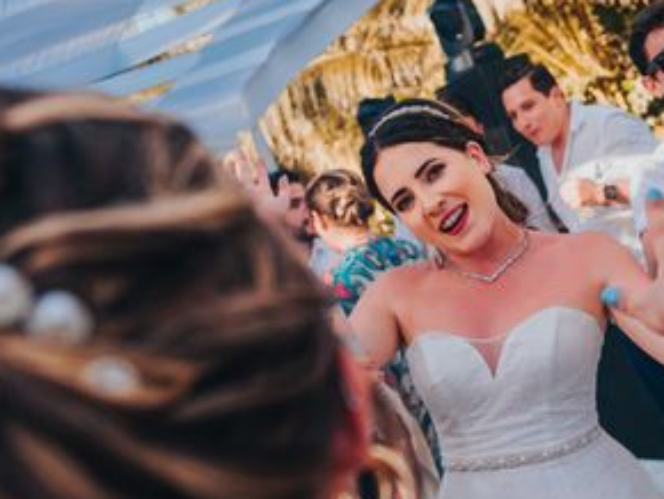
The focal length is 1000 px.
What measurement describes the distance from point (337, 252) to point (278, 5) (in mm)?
2614

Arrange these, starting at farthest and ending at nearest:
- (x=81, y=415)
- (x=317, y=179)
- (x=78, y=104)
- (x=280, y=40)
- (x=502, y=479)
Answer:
1. (x=280, y=40)
2. (x=317, y=179)
3. (x=502, y=479)
4. (x=78, y=104)
5. (x=81, y=415)

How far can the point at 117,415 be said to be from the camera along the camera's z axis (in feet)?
2.47

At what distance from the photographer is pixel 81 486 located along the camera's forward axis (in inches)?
28.5

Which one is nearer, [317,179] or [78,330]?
[78,330]

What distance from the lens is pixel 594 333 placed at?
8.28 feet

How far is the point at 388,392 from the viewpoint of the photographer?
8.77ft

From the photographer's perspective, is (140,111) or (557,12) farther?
(557,12)

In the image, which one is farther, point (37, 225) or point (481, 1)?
point (481, 1)

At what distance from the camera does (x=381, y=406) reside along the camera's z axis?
2.32m

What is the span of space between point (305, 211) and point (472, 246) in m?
3.33

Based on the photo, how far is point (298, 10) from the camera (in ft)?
26.2

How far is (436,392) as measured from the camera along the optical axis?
2.61m

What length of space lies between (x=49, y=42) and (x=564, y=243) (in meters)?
4.72

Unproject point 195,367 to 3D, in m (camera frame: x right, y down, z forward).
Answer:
(-0.10, 0.09, 0.78)

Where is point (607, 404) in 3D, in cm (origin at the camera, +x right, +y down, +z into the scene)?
(174, 97, 613)

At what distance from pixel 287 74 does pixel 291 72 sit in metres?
0.12

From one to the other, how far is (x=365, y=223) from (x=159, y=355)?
4.58 m

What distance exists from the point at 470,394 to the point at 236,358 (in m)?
1.83

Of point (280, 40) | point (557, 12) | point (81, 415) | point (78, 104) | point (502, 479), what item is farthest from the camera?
point (557, 12)

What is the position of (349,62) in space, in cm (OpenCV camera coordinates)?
(34, -326, 1817)

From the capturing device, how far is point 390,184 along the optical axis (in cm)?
278

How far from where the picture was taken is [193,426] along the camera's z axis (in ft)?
2.57
